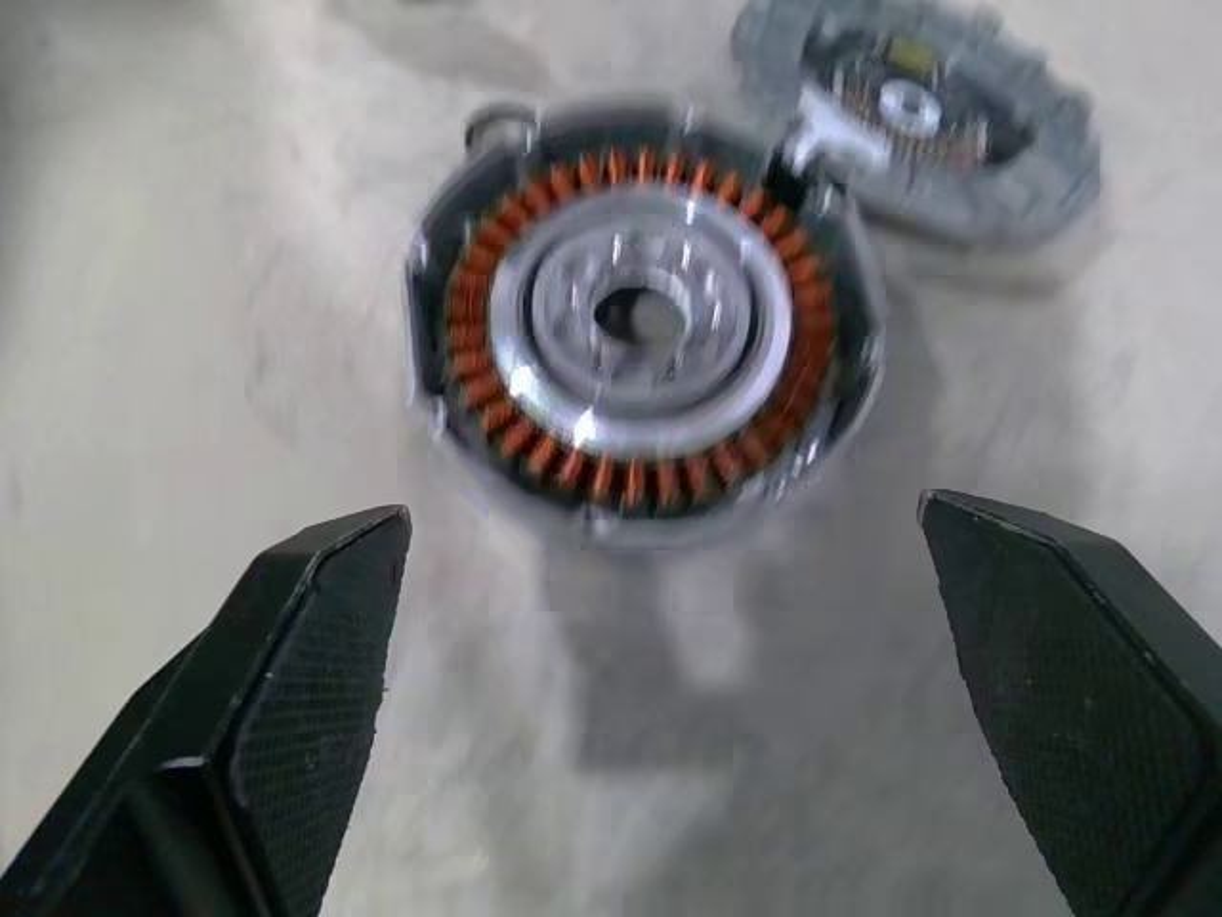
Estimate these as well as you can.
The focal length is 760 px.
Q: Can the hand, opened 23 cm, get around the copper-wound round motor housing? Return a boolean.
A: True
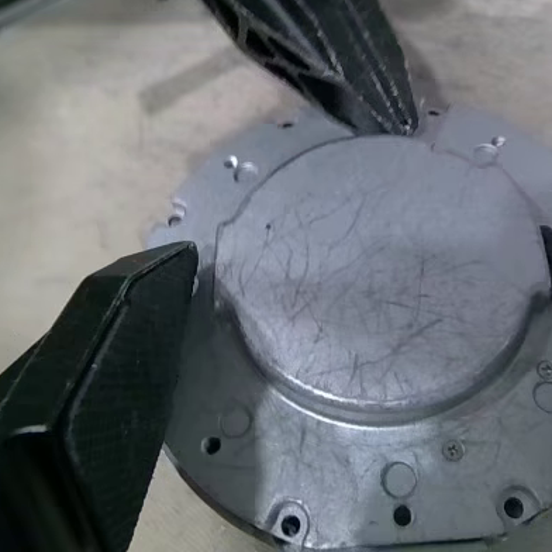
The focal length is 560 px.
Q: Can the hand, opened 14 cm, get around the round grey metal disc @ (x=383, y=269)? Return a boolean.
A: True
